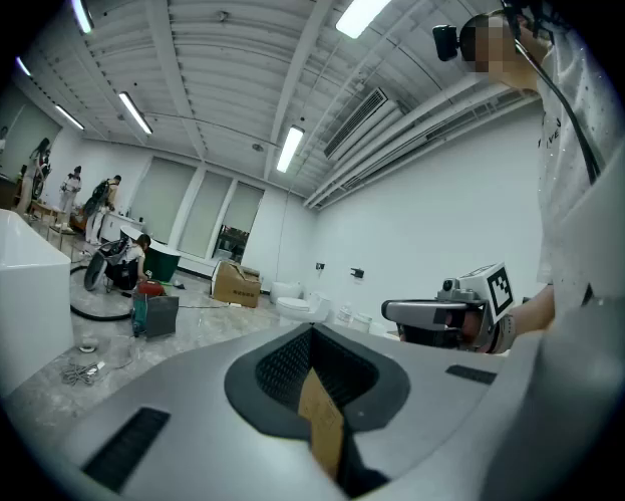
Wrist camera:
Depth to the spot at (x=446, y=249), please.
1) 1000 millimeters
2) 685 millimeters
1
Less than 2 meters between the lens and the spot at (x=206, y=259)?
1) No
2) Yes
1
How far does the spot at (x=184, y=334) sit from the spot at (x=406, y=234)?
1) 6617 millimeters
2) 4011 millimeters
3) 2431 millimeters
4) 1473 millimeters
3
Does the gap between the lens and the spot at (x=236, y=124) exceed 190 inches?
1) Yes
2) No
2
